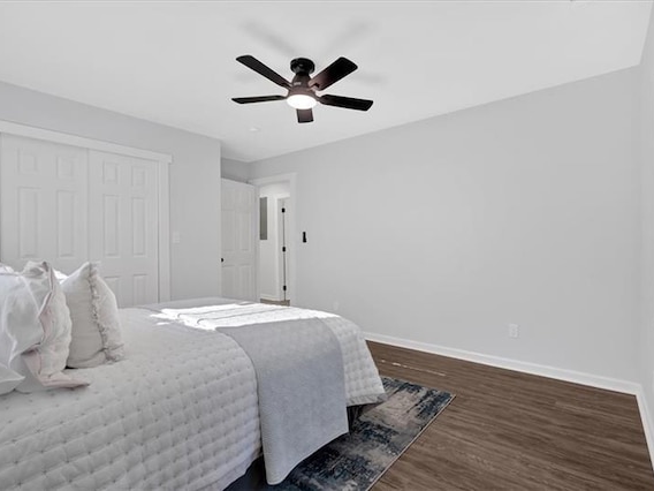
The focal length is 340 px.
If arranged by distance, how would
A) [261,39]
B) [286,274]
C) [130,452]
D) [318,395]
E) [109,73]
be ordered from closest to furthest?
[130,452] < [318,395] < [261,39] < [109,73] < [286,274]

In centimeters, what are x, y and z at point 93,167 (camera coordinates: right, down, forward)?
(-221, -74, 334)

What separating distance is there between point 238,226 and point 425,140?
9.59ft

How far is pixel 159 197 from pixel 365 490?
3.39 meters

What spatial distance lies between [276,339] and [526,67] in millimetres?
2669

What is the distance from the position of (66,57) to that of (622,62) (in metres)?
4.02

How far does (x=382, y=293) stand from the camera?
4.03 meters

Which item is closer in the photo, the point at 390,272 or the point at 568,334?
the point at 568,334

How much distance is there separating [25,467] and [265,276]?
618cm

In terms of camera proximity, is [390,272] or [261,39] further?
[390,272]

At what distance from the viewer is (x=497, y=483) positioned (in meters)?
1.63

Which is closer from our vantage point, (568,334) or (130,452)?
(130,452)

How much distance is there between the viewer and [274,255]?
23.1 ft

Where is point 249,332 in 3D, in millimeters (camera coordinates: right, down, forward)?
(-400, 450, 1798)

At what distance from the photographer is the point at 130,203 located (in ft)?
11.8

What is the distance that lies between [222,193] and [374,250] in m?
2.33

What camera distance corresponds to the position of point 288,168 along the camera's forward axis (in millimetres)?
4990

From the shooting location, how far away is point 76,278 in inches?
56.6

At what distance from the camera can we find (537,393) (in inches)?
101

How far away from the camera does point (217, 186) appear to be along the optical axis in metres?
4.31

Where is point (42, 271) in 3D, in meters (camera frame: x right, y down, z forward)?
(-1.05, 0.10, 1.30)

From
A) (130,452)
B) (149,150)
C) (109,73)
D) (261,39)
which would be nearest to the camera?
(130,452)

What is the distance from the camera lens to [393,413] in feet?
7.51
